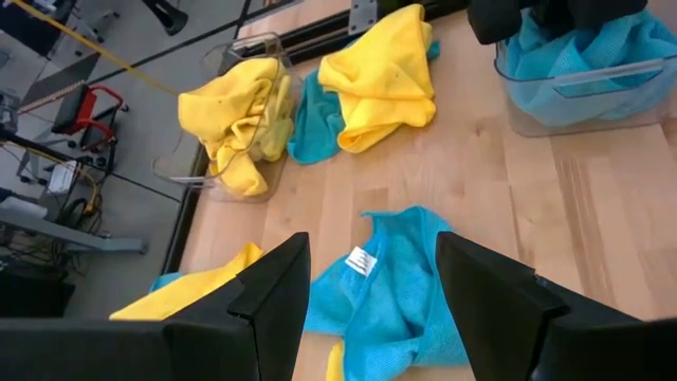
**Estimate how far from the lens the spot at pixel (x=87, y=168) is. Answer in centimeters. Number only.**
264.1

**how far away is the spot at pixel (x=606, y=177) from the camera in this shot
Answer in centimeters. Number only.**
33.4

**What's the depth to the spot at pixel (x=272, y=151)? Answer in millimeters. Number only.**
525

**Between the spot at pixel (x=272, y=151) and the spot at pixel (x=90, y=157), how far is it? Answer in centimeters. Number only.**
288.0

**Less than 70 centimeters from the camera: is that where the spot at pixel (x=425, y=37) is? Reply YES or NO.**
YES

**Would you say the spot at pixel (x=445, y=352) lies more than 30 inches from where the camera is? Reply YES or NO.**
NO

